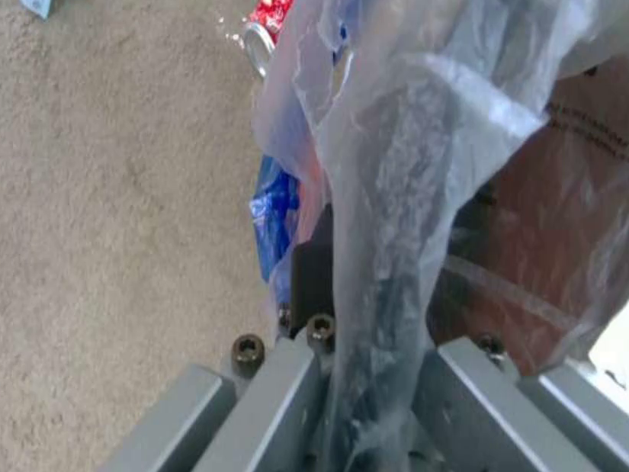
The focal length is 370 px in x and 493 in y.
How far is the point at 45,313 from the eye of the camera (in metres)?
0.357

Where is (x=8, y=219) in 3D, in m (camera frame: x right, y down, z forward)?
(-0.295, -0.012, 0.349)

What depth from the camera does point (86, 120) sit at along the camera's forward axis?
361 millimetres

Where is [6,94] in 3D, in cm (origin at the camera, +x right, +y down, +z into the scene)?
(-29.5, -10.1, 34.6)

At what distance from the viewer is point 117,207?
1.214ft

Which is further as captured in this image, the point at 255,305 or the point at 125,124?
the point at 255,305

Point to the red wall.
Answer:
(573,213)

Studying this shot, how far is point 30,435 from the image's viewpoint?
35.7 cm

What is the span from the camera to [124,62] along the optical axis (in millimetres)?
368

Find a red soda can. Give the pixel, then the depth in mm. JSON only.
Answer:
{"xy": [275, 8], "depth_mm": 375}

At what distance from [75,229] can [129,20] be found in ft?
0.544

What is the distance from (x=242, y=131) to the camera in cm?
40.7

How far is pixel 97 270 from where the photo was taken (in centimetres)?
36.7

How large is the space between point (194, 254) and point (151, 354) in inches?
3.52

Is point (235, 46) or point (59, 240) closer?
point (59, 240)

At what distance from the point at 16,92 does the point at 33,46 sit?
0.037m

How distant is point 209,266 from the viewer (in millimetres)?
404

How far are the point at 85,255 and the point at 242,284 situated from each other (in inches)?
6.19
